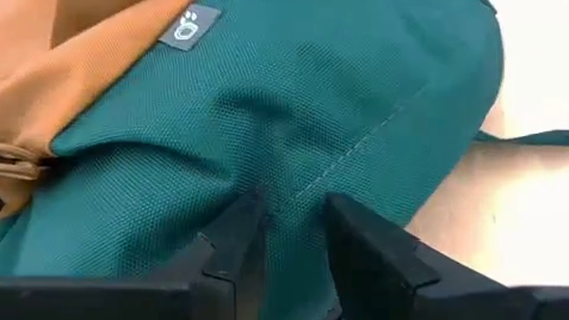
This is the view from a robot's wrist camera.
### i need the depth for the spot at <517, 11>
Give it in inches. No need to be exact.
10 in

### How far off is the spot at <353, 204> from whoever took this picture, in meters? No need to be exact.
0.10 m

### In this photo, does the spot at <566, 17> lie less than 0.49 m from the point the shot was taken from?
Yes

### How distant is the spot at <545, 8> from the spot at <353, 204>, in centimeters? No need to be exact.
23 cm

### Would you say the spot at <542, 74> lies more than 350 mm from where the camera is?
No

